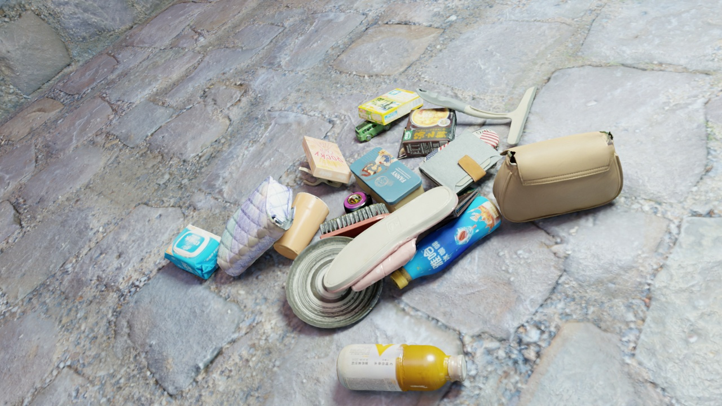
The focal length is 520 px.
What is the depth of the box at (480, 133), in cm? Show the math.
Endpoints: (425, 156), (499, 143)
Real size ≈ 15.3 cm
Size in pixels = √((499 - 425)² + (156 - 143)²) = 75 px
Distance = focal length × real size / size in pixels = 520 × 15.3 / 75 = 106.1 cm
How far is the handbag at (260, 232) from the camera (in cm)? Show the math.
Endpoints: (290, 188), (220, 267)
Real size ≈ 21.3 cm
Size in pixels = √((290 - 220)² + (267 - 188)²) = 106 px
Distance = focal length × real size / size in pixels = 520 × 21.3 / 106 = 104.5 cm
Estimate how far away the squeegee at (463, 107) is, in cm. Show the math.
Endpoints: (416, 92), (536, 90)
Real size ≈ 25.8 cm
Size in pixels = √((536 - 416)² + (92 - 90)²) = 120 px
Distance = focal length × real size / size in pixels = 520 × 25.8 / 120 = 111.8 cm
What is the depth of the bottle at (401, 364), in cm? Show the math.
Endpoints: (336, 367), (467, 367)
Real size ≈ 19.4 cm
Size in pixels = 467 - 336 = 131 px
Distance = focal length × real size / size in pixels = 520 × 19.4 / 131 = 77.0 cm
